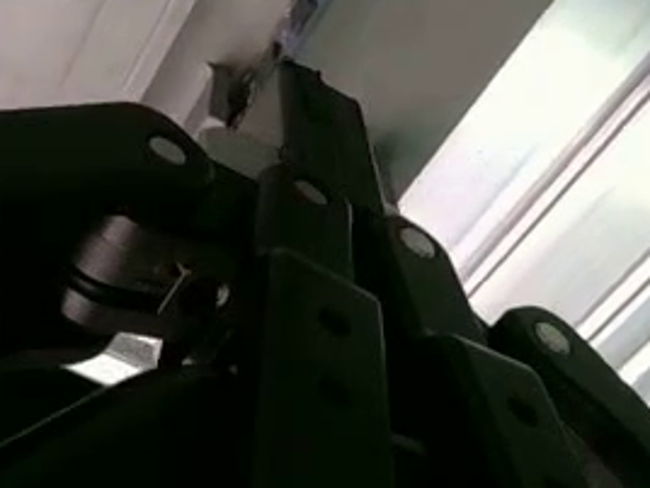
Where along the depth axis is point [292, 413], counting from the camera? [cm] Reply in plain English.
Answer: In this image, the depth of point [292, 413] is roughly 8.3 centimeters.
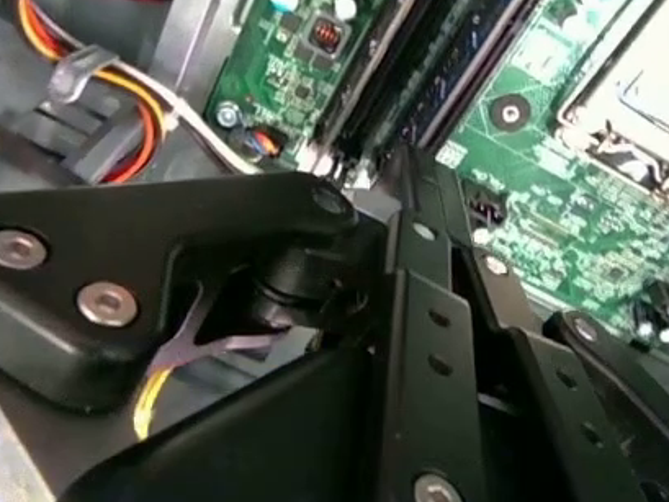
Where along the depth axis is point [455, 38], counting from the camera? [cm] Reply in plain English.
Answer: In this image, the depth of point [455, 38] is roughly 17.1 centimeters.
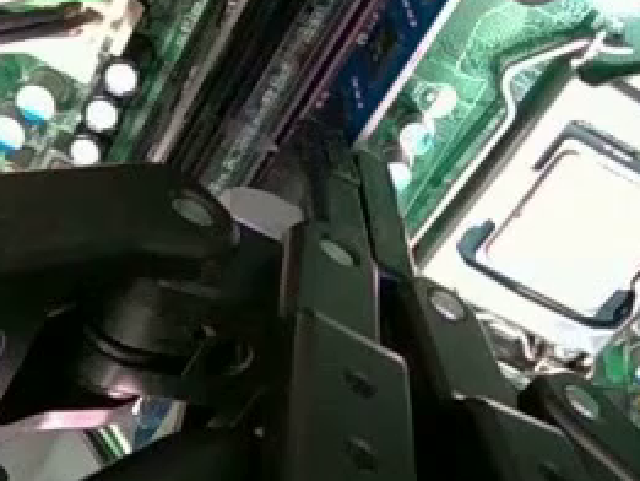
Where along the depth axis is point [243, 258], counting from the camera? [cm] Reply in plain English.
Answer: In this image, the depth of point [243, 258] is roughly 12.4 centimeters.
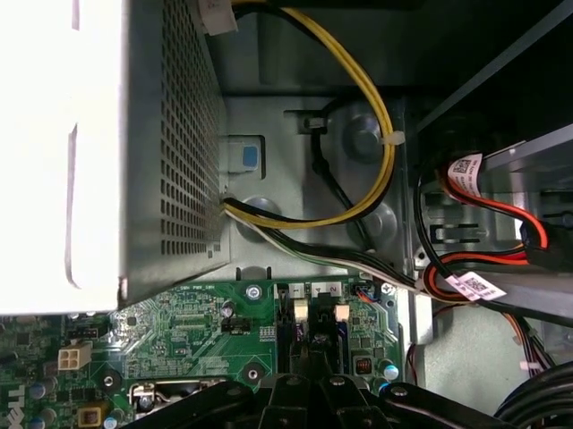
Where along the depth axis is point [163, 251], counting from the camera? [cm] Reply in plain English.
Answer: In this image, the depth of point [163, 251] is roughly 7.2 centimeters.
